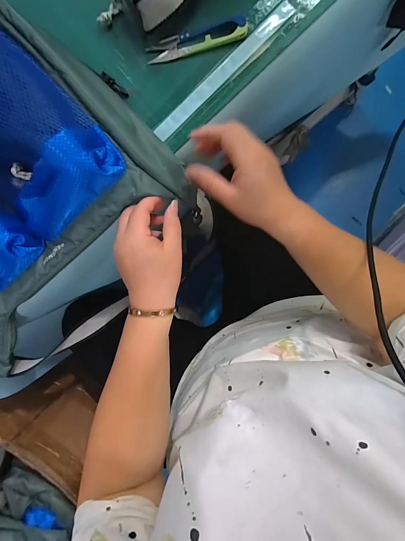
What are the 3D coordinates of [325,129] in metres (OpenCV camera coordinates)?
(0.462, -0.525, 1.003)

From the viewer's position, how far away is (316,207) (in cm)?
108.2

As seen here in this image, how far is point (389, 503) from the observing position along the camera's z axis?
0.155 meters

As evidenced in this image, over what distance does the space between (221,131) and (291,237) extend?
133mm

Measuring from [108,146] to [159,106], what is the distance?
96 millimetres

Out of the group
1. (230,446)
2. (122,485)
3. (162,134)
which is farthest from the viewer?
(162,134)

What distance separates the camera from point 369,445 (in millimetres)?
176

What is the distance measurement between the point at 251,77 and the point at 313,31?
0.088m

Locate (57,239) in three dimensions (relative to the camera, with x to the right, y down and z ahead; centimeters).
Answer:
(-17.2, -3.6, 31.7)

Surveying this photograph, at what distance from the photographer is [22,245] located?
0.989 ft

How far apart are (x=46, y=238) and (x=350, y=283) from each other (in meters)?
0.356

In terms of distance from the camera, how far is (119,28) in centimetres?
34.3

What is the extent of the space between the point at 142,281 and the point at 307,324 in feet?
0.799

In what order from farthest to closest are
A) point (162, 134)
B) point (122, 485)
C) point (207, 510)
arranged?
1. point (162, 134)
2. point (122, 485)
3. point (207, 510)

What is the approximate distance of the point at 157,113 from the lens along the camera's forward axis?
0.328 m

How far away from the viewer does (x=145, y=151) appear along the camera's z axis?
0.291 m

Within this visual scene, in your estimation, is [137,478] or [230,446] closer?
[230,446]

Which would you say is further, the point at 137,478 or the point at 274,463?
the point at 137,478

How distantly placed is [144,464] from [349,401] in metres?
0.219

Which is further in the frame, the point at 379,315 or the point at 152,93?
the point at 152,93

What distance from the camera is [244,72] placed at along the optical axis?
0.311 m

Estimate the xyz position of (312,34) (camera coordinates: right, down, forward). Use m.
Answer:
(0.127, -0.272, 0.309)

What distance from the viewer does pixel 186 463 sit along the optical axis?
22.8 cm
